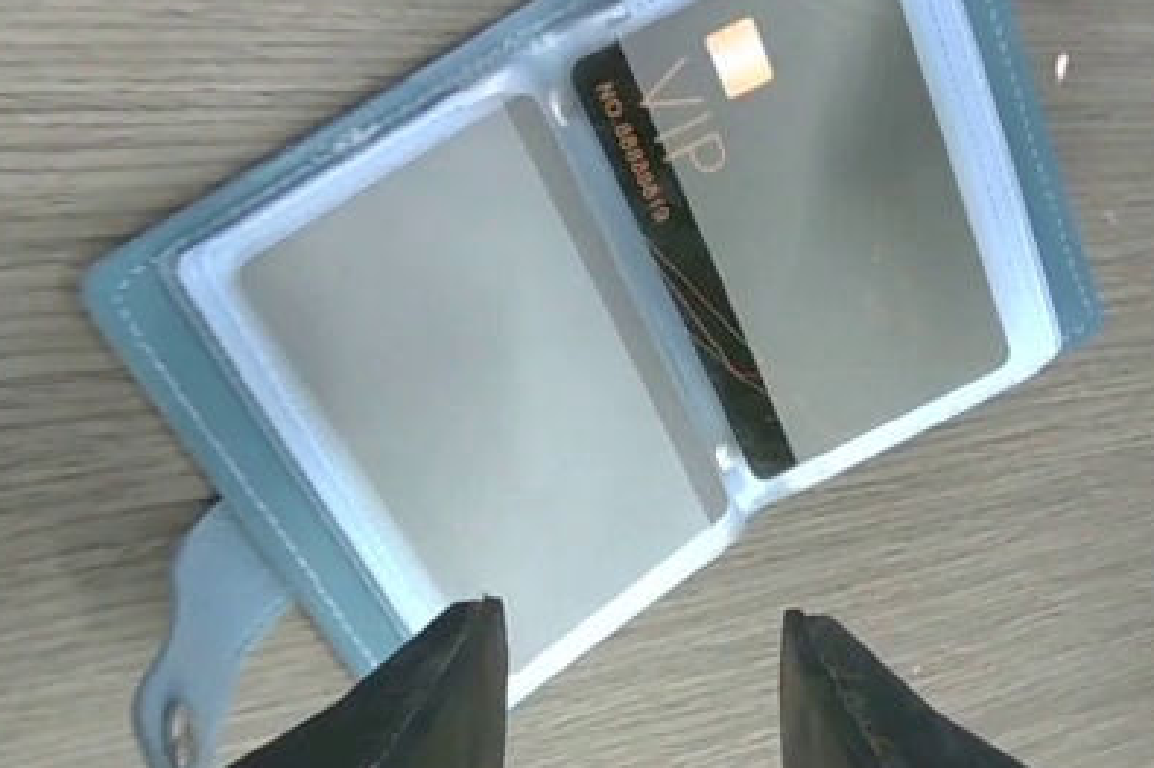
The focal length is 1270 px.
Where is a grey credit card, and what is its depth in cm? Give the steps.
Location: (758, 109)
Opposite edges: (662, 271), (942, 139)
Span in the image = √((942 − 662)² + (271 − 139)²) = 310 px
True span ≈ 5.6 cm
Distance from the camera = focal length × true span / span in the image = 1270 × 5.6 / 310 = 22.9 cm
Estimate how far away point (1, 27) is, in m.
0.167
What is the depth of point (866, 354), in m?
0.235
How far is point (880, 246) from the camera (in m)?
0.227
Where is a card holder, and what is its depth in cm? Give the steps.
Location: (673, 249)
Opposite edges: (196, 546), (1023, 55)
Span in the image = √((1023 − 196)² + (546 − 55)²) = 962 px
True span ≈ 16.8 cm
Distance from the camera = focal length × true span / span in the image = 1270 × 16.8 / 962 = 22.2 cm
